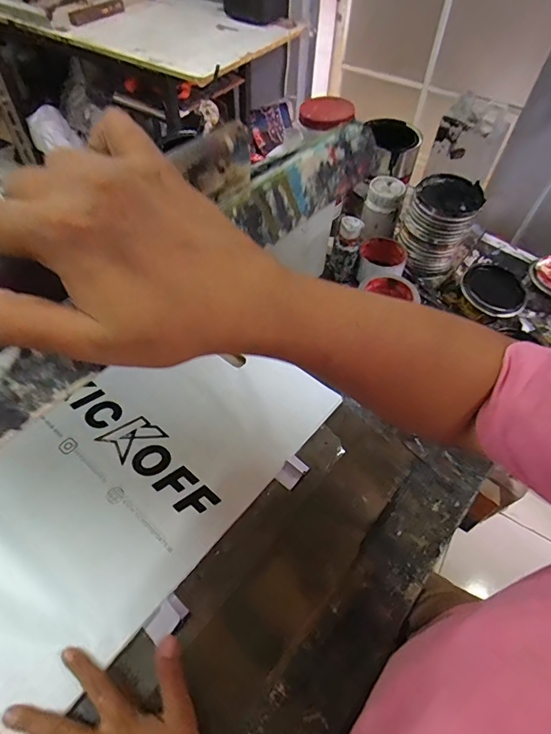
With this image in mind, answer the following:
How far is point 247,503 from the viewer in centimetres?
51.7

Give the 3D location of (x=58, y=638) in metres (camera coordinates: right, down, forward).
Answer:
(-0.219, 0.275, 0.423)

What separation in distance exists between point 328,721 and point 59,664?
0.870 feet

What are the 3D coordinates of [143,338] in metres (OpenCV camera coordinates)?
(-0.059, -0.013, 0.188)

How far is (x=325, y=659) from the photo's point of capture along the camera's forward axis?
1.410 ft

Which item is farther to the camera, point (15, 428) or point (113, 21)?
point (113, 21)

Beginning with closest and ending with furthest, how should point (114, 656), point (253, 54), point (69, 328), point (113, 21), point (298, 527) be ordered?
point (69, 328), point (114, 656), point (298, 527), point (253, 54), point (113, 21)

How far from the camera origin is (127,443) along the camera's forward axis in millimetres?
550

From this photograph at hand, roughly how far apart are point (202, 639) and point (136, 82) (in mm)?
1837

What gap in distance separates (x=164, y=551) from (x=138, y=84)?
1.739 meters

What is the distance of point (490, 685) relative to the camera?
0.242m

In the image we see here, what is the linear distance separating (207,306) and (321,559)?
39.4 cm

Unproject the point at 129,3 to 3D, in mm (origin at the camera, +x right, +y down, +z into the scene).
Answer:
(-618, -1539, 1774)

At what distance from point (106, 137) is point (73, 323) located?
0.338 ft

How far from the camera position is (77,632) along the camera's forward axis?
429mm

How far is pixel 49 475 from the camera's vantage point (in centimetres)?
52.5

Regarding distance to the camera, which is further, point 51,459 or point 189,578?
point 51,459

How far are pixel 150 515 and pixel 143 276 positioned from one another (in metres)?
0.398

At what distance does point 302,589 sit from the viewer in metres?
0.467

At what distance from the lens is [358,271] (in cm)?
69.6

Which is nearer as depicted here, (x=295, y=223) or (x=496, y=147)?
(x=295, y=223)

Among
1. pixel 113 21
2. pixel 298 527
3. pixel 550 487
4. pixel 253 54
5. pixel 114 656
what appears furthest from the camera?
pixel 113 21

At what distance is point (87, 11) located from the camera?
5.555 ft
